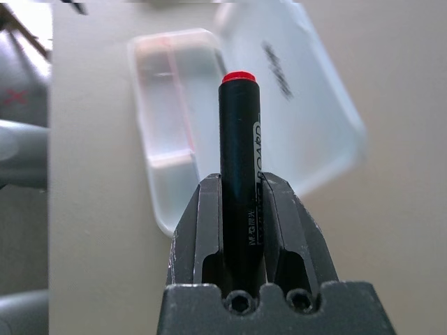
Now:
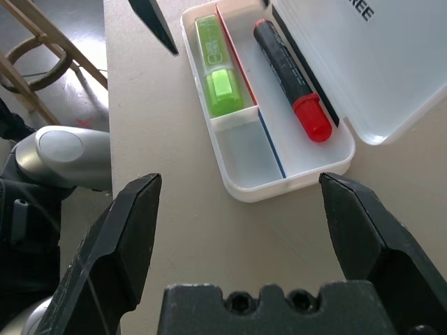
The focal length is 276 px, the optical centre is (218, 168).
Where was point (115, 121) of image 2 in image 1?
[55, 142]
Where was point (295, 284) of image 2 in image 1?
hidden
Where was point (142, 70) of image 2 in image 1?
[87, 91]
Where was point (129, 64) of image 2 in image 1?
[74, 82]
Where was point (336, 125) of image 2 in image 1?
hidden
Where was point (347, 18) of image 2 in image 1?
[273, 90]
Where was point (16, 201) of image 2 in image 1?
out of view
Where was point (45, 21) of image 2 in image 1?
out of view
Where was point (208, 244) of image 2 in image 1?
[137, 275]
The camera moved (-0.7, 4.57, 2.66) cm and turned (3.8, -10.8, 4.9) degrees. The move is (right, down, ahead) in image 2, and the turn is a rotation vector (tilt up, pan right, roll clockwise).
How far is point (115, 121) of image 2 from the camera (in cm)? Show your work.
In image 1: (55, 142)
Lens distortion: small
With the camera's turn undone = (55, 142) rotated by (-3.8, 10.8, -4.9) degrees = (118, 173)
Parallax in y = 173 − 121 = 52 px
Pixels from centre = 173 − 168 = 5 px
Depth = (focal length × move down − pixels from centre × move ahead) / parallax = (276 × 4.57 − 5 × 2.66) / 52 = (1261.32 − 13.3) / 52 = 1248.02 / 52 = 24.0 cm
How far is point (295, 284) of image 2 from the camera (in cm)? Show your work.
In image 1: hidden, so can't triangulate
Depth by eye ≈ 15.4 cm
